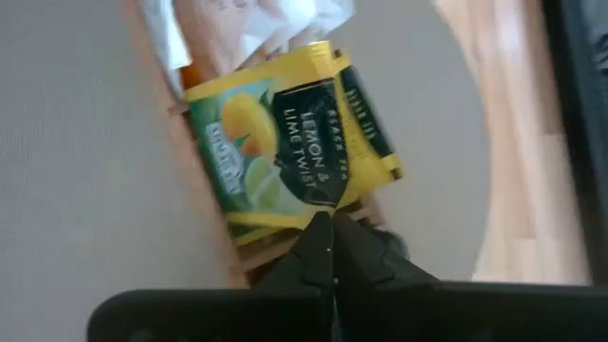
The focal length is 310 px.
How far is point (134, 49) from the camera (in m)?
0.189
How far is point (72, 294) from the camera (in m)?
0.162
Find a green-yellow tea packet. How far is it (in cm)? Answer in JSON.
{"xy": [267, 124], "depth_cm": 13.1}
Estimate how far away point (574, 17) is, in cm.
23.9
